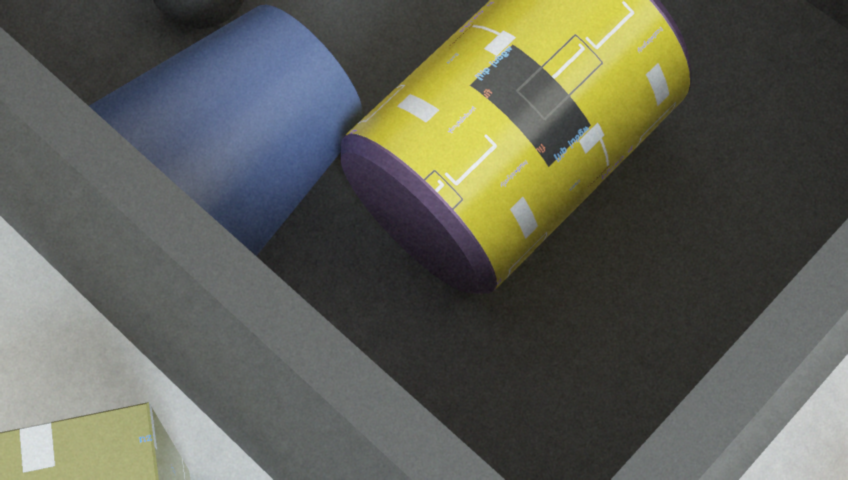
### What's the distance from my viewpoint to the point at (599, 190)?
20.3 in

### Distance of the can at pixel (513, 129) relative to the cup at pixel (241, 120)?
3.5 in

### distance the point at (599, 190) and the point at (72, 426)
8.5 in

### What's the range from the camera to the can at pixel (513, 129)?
17.4 in

